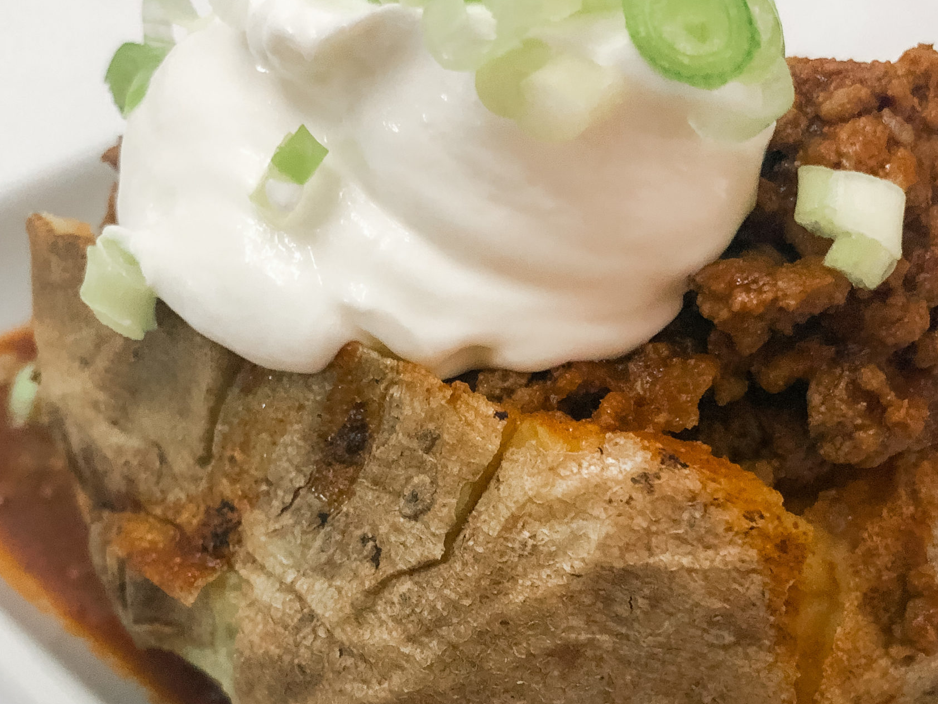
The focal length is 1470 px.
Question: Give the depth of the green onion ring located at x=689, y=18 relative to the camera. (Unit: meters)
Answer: 0.137 meters

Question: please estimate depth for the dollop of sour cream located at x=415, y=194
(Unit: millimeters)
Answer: 149 millimeters

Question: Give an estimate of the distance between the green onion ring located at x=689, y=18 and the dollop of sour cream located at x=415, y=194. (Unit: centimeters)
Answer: 3.2 centimeters

